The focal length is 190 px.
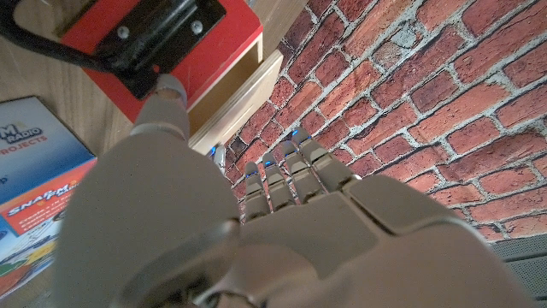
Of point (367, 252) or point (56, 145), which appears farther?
point (56, 145)

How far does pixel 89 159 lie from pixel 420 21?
1.975ft

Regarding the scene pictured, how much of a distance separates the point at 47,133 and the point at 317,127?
22.65 inches

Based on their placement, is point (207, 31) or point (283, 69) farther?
point (283, 69)

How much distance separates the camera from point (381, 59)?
1.519ft

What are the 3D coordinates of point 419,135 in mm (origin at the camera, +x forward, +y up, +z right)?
(501, 58, 394)

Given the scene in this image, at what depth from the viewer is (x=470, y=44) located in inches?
15.66

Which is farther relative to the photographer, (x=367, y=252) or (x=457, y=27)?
(x=457, y=27)

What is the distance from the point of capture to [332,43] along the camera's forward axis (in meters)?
0.491

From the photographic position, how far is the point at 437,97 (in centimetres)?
45.3

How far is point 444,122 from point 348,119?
22.0cm

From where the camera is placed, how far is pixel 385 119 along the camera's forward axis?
51.9 cm

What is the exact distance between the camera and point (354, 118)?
553 millimetres

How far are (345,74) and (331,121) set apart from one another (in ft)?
0.421

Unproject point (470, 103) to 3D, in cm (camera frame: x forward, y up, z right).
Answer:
(43.4, 11.6, 45.9)

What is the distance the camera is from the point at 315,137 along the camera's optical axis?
634 millimetres

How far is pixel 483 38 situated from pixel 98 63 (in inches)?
24.71

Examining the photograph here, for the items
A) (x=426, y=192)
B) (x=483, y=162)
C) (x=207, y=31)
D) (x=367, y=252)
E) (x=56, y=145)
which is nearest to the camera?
(x=367, y=252)

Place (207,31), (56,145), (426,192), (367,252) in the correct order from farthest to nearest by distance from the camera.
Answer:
(426,192)
(56,145)
(207,31)
(367,252)

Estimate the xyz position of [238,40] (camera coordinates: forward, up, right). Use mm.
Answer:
(131, 75, -22)

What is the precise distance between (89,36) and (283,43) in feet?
1.648

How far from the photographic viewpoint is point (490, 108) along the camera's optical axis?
424 millimetres

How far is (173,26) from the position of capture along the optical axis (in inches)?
4.85
